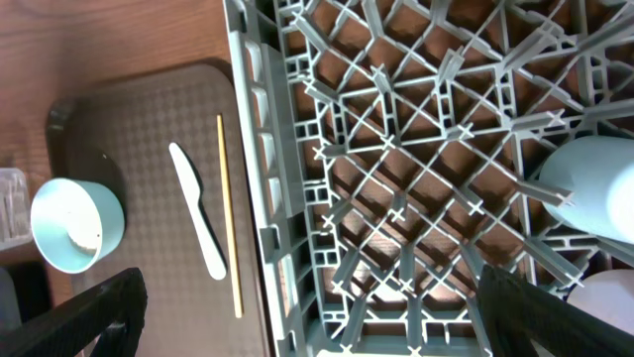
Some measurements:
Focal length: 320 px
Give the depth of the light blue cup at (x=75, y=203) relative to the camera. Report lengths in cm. Relative to the camera, the light blue cup at (x=75, y=203) sits at a depth of 42.5cm.
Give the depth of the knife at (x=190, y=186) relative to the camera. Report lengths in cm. Relative to the camera, the knife at (x=190, y=186) sits at a depth of 38.4cm.
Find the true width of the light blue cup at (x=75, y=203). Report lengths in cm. Side to side, the width of the light blue cup at (x=75, y=203) is about 12.0cm.
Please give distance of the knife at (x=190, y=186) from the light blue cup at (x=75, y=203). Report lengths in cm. The knife at (x=190, y=186) and the light blue cup at (x=75, y=203) are 17.7cm apart.
